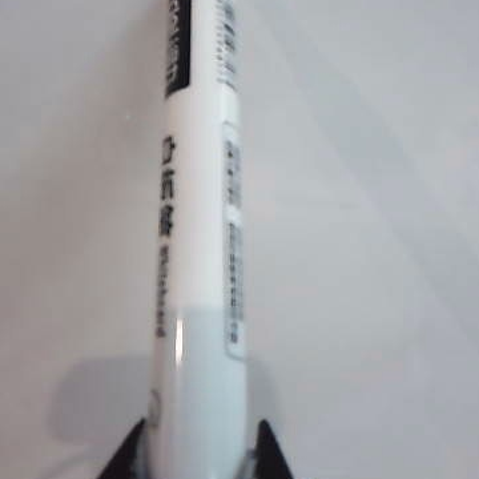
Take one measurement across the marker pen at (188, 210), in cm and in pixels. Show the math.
Real size ≈ 1.4 cm
Edge pixels: (161, 211), (239, 209)
Apparent size = √((239 - 161)² + (211 - 209)²) = 78 px
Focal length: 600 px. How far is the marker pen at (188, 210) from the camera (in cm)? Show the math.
Depth = focal length × real size / apparent size = 600 × 1.4 / 78 = 10.8 cm
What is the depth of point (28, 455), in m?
0.248
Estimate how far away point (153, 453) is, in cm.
8.4
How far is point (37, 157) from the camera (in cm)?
18.9
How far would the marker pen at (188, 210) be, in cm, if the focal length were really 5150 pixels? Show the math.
Depth = focal length × real size / apparent size = 5150 × 1.4 / 78 = 92.4 cm
